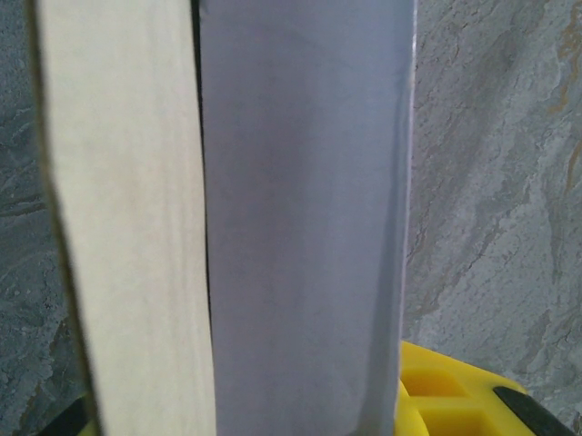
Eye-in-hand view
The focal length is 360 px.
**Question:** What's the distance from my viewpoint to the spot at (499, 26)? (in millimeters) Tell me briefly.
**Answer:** The spot at (499, 26) sits about 170 mm away.

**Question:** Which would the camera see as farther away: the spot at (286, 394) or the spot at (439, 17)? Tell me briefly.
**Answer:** I think the spot at (439, 17).

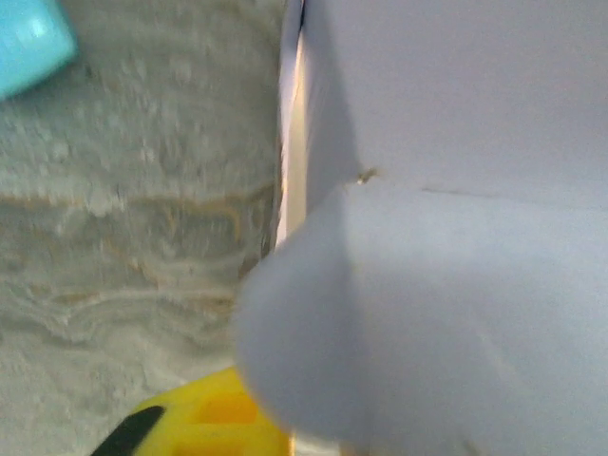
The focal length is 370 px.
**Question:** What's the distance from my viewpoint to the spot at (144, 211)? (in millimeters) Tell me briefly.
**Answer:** The spot at (144, 211) sits about 145 mm away.

